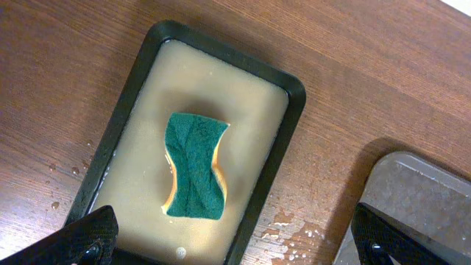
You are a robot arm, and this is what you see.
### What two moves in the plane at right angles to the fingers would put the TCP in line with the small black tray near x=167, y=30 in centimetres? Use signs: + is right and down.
-7.8, -5.8

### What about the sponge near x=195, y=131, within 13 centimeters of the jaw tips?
Nope.

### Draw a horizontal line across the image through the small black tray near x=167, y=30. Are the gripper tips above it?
Nope.

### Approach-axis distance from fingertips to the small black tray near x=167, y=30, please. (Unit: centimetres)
22.0

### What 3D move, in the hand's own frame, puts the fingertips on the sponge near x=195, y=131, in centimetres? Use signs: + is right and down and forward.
-4.5, 4.3, 16.8

